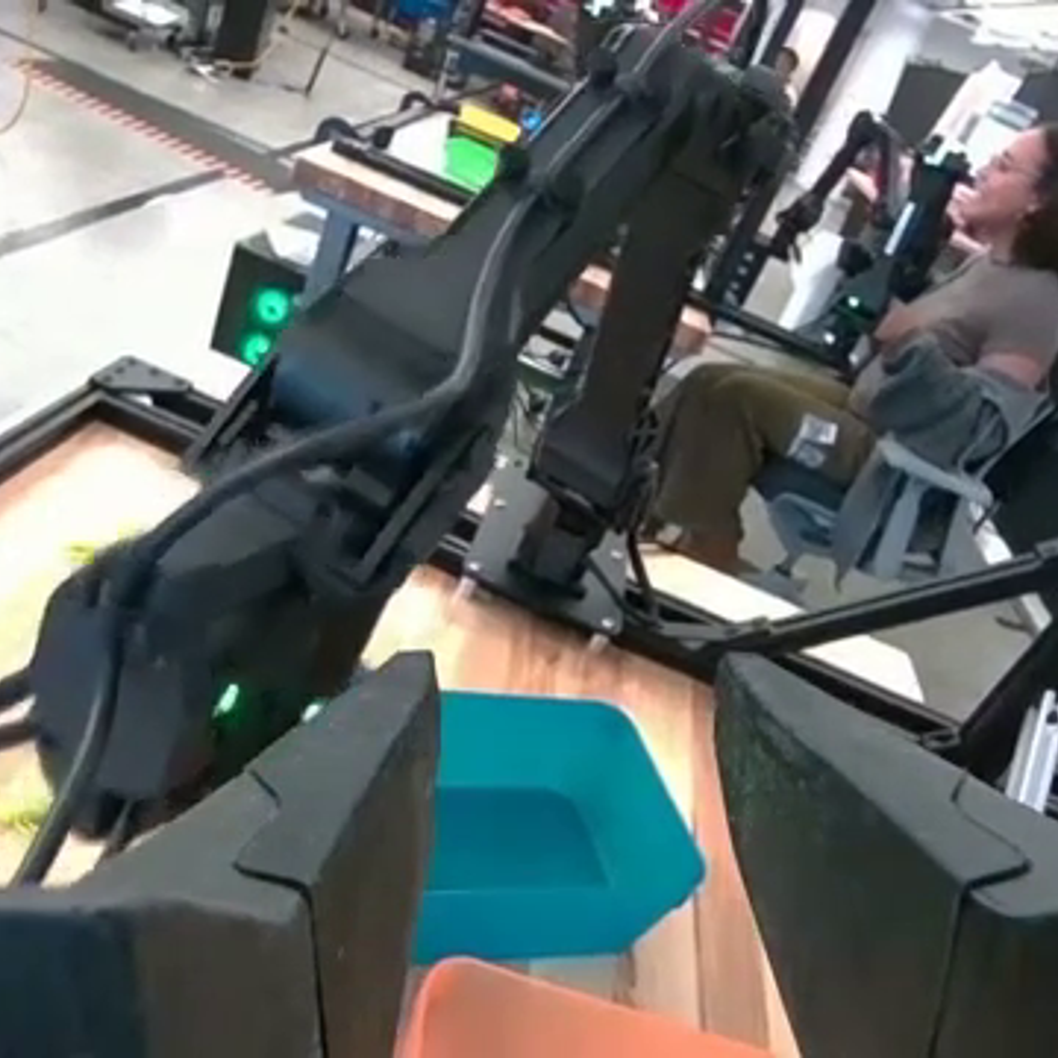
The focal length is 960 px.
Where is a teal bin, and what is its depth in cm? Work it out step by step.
Location: (568, 856)
Opposite edges: (557, 956), (573, 700)
Size in pixels = √((573 - 557)² + (956 - 700)²) = 256 px
Physical size ≈ 13.7 cm
Distance = focal length × physical size / size in pixels = 960 × 13.7 / 256 = 51.4 cm
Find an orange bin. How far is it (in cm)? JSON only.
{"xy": [489, 1012], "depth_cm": 38.3}
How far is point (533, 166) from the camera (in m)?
0.36
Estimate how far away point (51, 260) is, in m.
3.02
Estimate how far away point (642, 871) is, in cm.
51.2
